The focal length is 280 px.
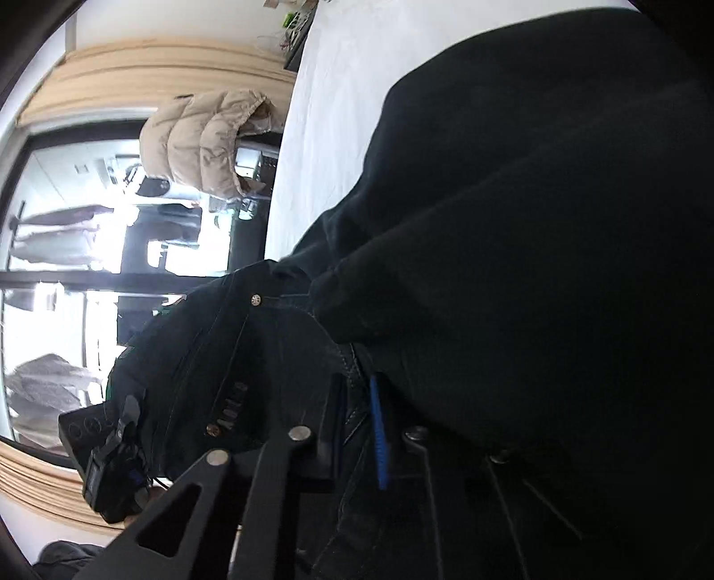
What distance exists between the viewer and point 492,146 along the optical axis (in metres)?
0.068

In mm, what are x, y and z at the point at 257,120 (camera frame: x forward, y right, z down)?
(1077, -510, -935)

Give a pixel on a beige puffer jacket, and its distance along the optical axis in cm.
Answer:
[210, 138], 90.1 cm

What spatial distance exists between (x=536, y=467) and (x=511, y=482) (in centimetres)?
1.5

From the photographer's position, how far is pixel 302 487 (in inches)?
2.60

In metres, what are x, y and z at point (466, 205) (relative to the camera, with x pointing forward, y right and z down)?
(0.074, 0.032, -0.031)

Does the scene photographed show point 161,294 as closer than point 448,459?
No

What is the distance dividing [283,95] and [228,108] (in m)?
0.486

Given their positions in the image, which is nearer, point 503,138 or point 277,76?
point 503,138

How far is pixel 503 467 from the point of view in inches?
2.61

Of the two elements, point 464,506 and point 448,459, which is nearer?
point 464,506

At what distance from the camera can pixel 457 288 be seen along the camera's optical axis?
8.3 cm

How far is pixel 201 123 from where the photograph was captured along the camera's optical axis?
0.876 metres

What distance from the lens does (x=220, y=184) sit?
1.038 m

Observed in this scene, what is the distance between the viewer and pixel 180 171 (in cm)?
93.3

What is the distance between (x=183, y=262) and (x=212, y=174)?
173.9cm

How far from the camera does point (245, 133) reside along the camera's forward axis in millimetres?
1060

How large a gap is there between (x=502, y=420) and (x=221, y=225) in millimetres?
2756
